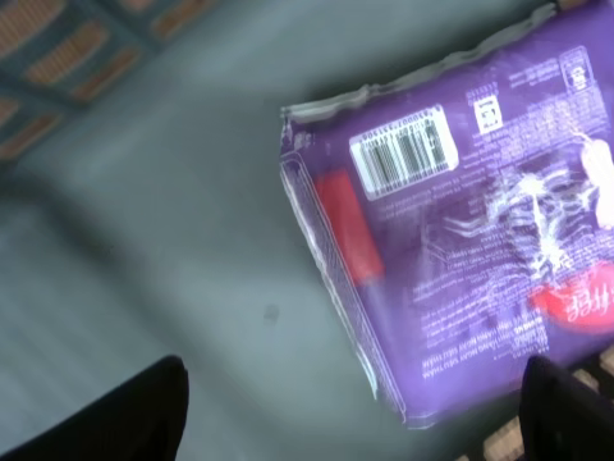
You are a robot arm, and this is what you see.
Query: Work out how far the point at 163,411 is from the camera's viewpoint.
Result: around 8.7 centimetres
Query: How far is the point at 33,331 to the point at 163,411?
Result: around 14.5 centimetres
Query: In this image, is the point at 582,309 over 20 centimetres away from the camera?
Result: no
Query: Is the point at 152,183 less than 14 centimetres out from the lens?
Result: no
Query: Judging from the image, how far is the point at 209,343 from the point at 152,183?
Result: around 7.9 centimetres
Query: What's the depth of the point at 458,160 in this frame?
Result: around 13.5 centimetres
Query: Could you estimate how far the point at 209,343 is from the camera?
Result: around 20.3 centimetres
